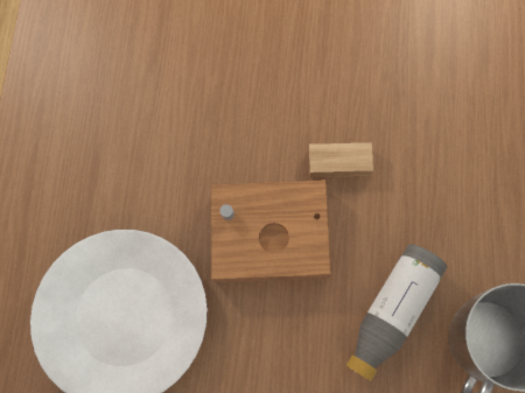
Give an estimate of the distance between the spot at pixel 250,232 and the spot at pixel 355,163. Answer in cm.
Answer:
14.3 cm.
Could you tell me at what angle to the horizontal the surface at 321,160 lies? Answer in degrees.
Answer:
0°.
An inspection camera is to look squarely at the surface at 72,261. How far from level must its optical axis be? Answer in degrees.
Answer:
60°.
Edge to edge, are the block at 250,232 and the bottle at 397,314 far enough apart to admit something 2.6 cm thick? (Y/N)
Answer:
Y.
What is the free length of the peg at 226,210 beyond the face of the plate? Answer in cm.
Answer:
1.7 cm.
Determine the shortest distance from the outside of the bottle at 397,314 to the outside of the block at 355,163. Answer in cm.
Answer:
9.4 cm.
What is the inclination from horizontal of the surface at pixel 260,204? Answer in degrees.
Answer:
0°.
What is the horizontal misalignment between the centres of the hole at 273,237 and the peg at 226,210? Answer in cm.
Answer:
5.7 cm.
